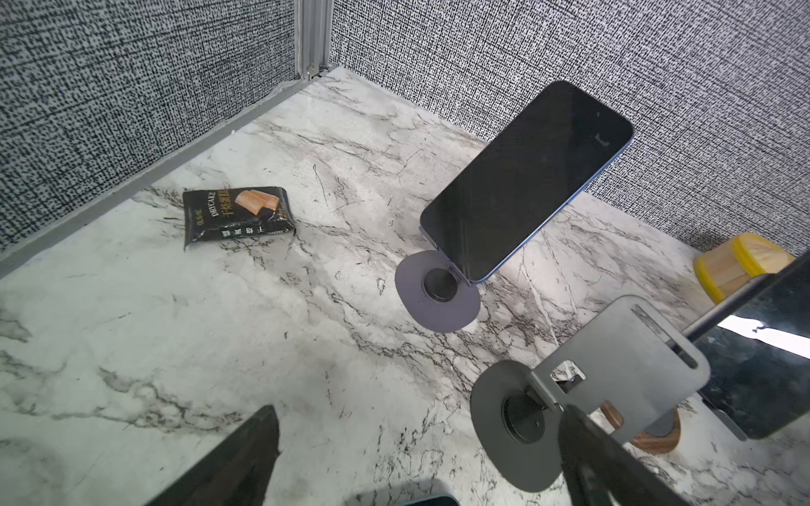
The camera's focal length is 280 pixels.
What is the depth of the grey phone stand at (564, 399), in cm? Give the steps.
Actual size ≈ 13.7 cm
Edges: (483, 447), (680, 333)
Size in pixels = √((680 − 483)² + (447 − 333)²) = 228 px
Distance from the camera = focal length × actual size / size in pixels = 280 × 13.7 / 228 = 16.8 cm
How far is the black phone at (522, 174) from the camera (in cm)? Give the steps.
Actual size ≈ 6.8 cm
Edges: (490, 142), (558, 210)
Size in pixels = √((558 − 490)² + (210 − 142)²) = 96 px
Distance from the camera = focal length × actual size / size in pixels = 280 × 6.8 / 96 = 19.8 cm
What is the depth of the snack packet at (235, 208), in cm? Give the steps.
Actual size ≈ 4.1 cm
Edges: (233, 188), (240, 238)
Size in pixels = √((240 − 233)² + (238 − 188)²) = 50 px
Distance from the camera = focal length × actual size / size in pixels = 280 × 4.1 / 50 = 23.0 cm
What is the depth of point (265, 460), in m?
0.087
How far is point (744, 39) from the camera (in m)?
0.355
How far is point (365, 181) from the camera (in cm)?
31.6
